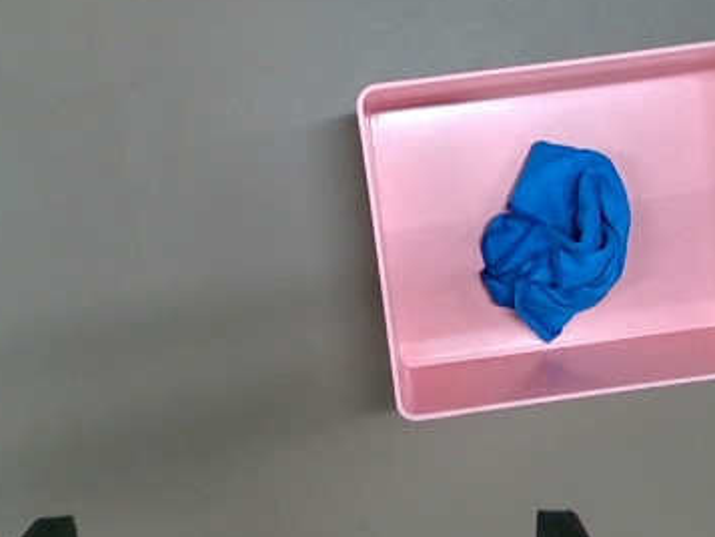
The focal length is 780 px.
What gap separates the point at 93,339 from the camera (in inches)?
25.82

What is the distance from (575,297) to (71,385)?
42.5 centimetres

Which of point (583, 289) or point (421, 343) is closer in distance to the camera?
point (583, 289)

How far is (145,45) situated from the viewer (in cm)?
62.1

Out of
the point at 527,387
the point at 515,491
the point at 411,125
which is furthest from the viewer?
the point at 515,491

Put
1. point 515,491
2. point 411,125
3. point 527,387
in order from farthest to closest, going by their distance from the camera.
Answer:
point 515,491
point 411,125
point 527,387

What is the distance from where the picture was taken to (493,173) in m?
0.64

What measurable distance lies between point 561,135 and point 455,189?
0.10 meters

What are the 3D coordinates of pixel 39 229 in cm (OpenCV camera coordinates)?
(-26.4, -3.3, 64.1)

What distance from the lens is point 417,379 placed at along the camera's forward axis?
0.64 m

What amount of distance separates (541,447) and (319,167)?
12.11 inches

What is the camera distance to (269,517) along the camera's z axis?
68.1cm

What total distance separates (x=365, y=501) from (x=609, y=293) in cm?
27.6

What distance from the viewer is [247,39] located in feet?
2.04

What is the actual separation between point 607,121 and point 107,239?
42.5 centimetres

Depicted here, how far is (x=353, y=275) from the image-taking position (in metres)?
0.65

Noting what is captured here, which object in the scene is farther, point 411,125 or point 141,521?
point 141,521

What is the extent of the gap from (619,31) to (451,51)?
13.8 cm

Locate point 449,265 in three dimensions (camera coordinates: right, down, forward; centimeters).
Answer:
(7.7, -0.3, 64.8)

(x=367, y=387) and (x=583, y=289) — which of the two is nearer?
(x=583, y=289)

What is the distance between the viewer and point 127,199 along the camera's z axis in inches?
25.15

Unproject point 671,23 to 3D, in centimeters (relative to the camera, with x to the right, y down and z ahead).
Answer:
(25.6, -20.0, 62.3)

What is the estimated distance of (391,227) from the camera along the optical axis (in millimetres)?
643
